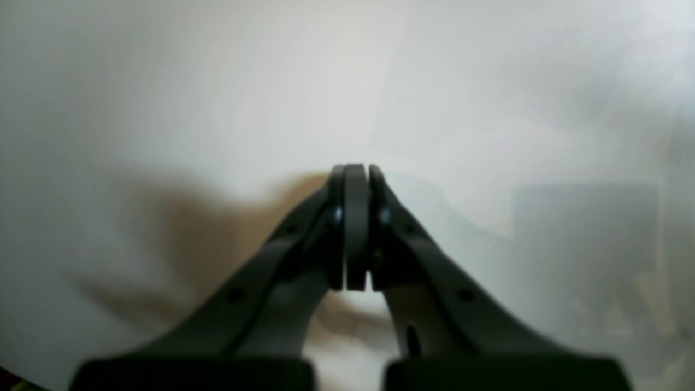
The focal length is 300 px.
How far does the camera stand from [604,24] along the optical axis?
0.365ft

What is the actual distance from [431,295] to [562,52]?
0.390ft

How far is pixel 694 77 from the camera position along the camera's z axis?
10.4cm

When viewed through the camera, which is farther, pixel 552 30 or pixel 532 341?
pixel 552 30

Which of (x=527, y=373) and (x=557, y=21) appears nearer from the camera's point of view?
(x=527, y=373)

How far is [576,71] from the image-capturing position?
0.386 ft

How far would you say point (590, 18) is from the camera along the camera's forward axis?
0.113 metres

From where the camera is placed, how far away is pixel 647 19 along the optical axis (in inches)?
4.17

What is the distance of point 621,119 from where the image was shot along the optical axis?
0.115 m

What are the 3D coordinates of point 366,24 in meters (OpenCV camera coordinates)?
(0.009, -0.081, 0.142)

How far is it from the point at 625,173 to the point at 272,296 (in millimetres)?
145

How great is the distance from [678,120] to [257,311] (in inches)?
6.36

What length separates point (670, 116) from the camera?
0.109 m

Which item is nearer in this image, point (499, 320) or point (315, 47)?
point (499, 320)

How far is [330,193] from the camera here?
0.334 feet

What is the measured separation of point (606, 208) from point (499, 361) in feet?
0.410

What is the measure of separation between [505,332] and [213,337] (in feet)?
0.176

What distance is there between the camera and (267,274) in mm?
69

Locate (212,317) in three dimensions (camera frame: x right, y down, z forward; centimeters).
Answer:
(-2.6, 2.4, 5.8)

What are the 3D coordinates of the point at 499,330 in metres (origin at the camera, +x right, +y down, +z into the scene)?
(0.029, 0.025, 0.055)

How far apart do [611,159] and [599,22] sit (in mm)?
54
